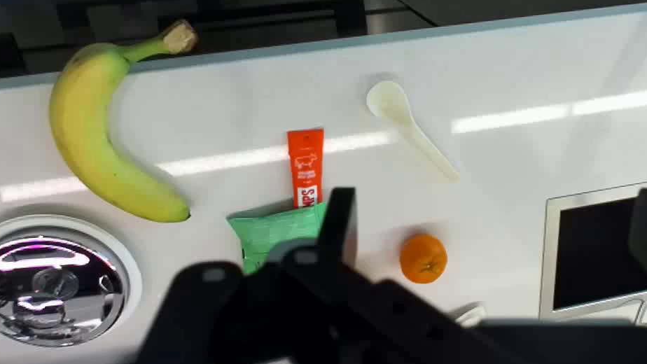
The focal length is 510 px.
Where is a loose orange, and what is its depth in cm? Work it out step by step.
Pixel: (423, 258)
Opposite edges: (422, 230), (422, 283)
Size in the image = 283 − 230 = 53 px
Physical size ≈ 5.8 cm
Distance from the camera = focal length × physical size / size in the image = 510 × 5.8 / 53 = 55.8 cm
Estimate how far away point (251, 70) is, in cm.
46.1
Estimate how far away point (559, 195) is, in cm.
58.9
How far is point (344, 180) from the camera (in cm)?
52.5
